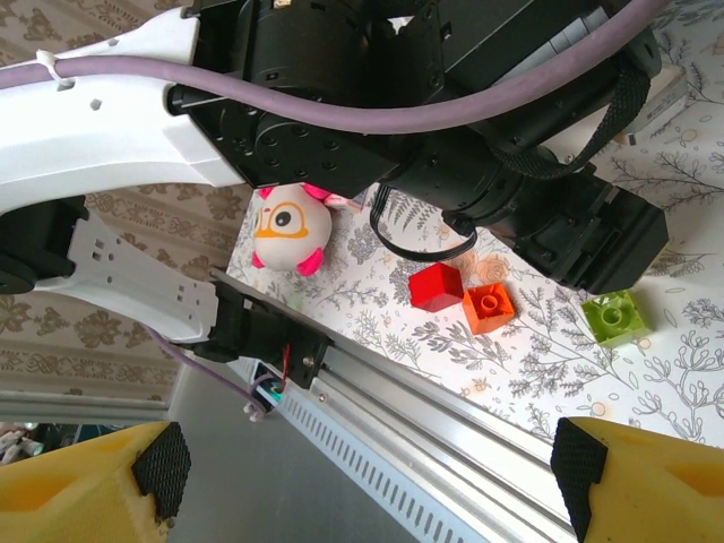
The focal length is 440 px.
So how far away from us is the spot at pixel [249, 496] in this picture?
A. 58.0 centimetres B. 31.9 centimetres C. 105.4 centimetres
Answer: A
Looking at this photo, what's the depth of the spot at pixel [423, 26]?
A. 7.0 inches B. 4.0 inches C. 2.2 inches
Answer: A
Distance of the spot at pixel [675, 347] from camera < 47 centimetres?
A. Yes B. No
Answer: A
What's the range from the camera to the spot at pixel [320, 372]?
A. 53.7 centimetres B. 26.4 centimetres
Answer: A
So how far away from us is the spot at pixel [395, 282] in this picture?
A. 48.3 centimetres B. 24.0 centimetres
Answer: A
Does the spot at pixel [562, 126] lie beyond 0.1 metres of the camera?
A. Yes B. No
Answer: A
